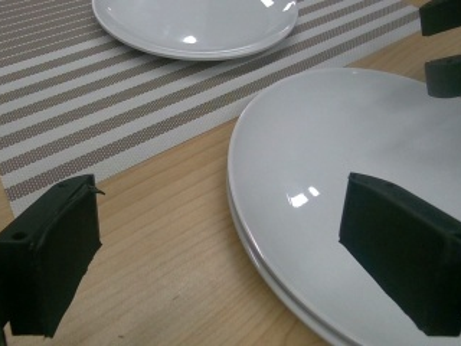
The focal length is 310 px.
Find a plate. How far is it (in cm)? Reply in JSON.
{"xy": [177, 29], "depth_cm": 29.8}
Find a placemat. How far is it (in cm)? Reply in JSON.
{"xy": [87, 104], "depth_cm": 24.1}
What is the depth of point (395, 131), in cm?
22.9
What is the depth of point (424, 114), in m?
0.231
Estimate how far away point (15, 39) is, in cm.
28.6
